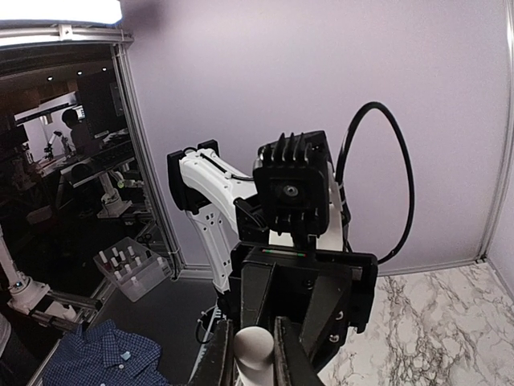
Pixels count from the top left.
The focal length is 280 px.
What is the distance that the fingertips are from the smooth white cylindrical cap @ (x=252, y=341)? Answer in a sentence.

The gap from the gripper tips to the smooth white cylindrical cap @ (x=252, y=341) is around 4 mm.

